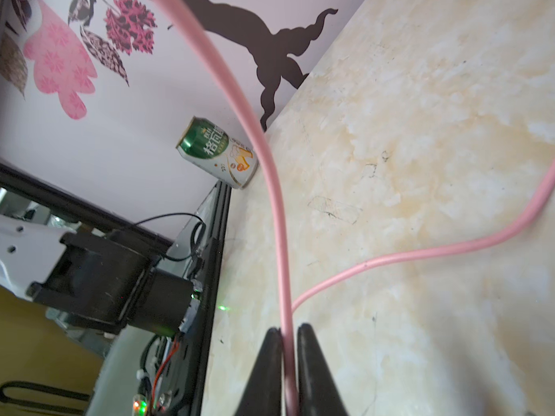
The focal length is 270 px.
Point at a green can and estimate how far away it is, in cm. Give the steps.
Location: (207, 147)
Endpoints: (184, 132), (254, 173)
Apparent span = sqrt((254 - 184)**2 + (173 - 132)**2) = 81 px
Real span ~ 11.2 cm
Distance = focal length * real span / apparent span = 270 * 11.2 / 81 = 37.3 cm
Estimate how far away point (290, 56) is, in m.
0.491
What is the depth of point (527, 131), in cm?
12.4
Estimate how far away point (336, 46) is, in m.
0.392
